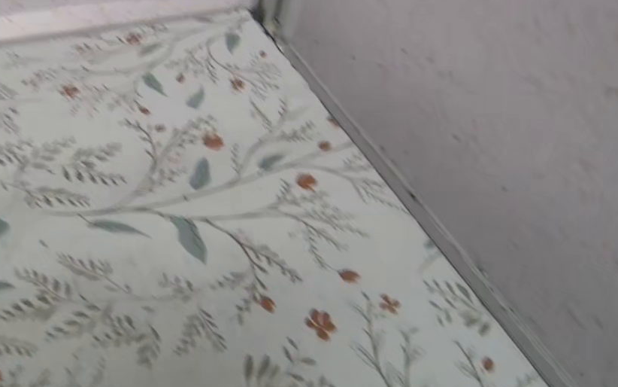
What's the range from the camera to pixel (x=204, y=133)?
38 centimeters
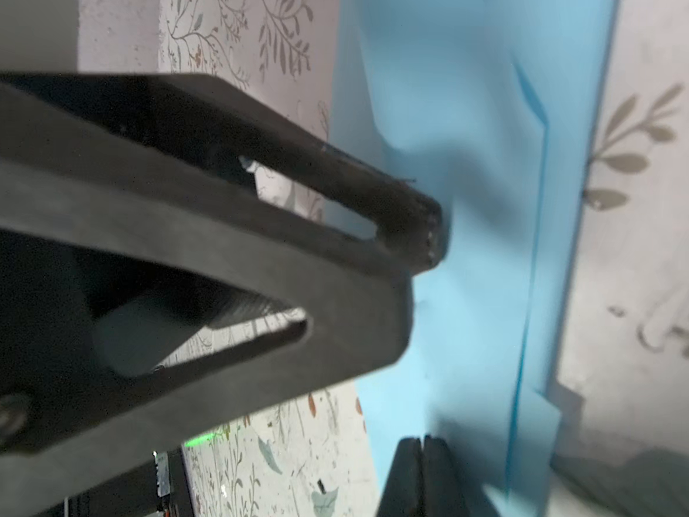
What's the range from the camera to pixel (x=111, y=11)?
50 centimeters
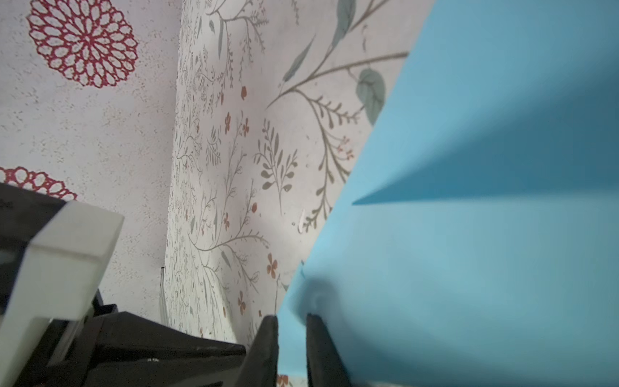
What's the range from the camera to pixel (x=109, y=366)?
11 centimeters
